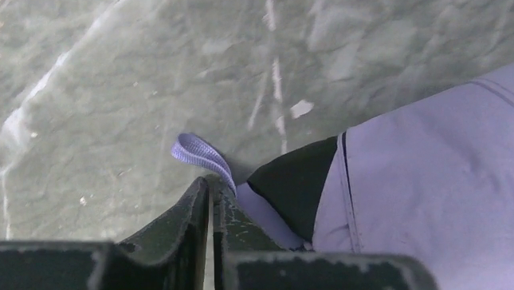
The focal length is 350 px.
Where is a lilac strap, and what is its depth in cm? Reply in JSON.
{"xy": [193, 151], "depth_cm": 14.8}
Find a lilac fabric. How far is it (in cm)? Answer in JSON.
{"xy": [453, 203], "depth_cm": 10.9}
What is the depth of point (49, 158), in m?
0.151
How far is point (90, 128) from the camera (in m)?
0.146
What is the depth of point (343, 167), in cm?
12.2
